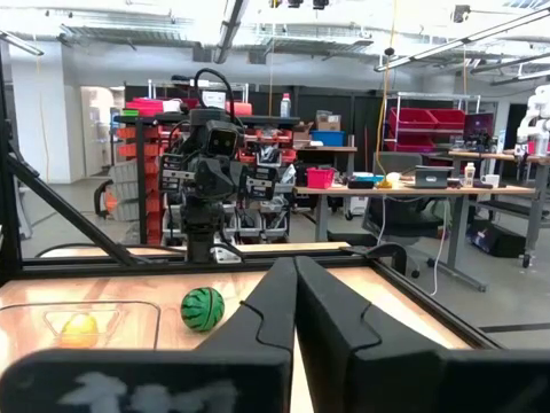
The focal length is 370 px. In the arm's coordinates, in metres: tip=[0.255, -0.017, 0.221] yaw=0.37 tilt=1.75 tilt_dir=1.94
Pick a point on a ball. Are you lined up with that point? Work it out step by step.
Ball: at (202, 304)
Where the gripper would land if lowered vertically: below the picture
Gap right in the picture ≈ -0.086 m
Gap up in the picture ≈ 0.390 m
Picture right, in the arm's axes = (cos(yaw), sin(yaw)) = (cos(0.37), sin(0.37)) = (0.932, 0.362)
Picture up, in the arm's axes = (-sin(yaw), cos(yaw)) = (-0.362, 0.932)
Move = gap right * picture right + gap up * picture up = -0.086 * (0.932, 0.362) + 0.390 * (-0.362, 0.932) = (-0.221, 0.332) m
Goal = tip + move = (0.255, -0.017) + (-0.221, 0.332) = (0.034, 0.315) m
Length of the move = sqrt((-0.221)^2 + 0.332^2) = 0.399 m
Lined up (within 0.02 m)? 0.399 >= 0.02, so no
